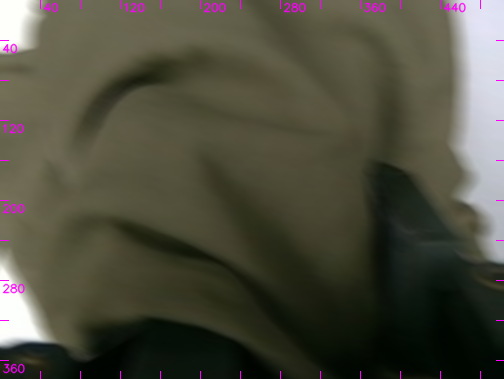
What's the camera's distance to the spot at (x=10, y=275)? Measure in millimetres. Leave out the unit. 348
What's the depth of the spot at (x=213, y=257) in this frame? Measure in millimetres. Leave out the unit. 77
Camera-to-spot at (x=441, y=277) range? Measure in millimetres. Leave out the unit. 77
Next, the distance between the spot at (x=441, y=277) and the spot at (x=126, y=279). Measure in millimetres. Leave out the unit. 49
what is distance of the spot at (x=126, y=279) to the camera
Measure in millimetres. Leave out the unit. 74
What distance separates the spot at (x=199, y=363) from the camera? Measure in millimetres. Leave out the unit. 62
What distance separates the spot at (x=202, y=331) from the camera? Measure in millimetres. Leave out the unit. 69
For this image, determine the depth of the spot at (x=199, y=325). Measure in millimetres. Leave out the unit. 70
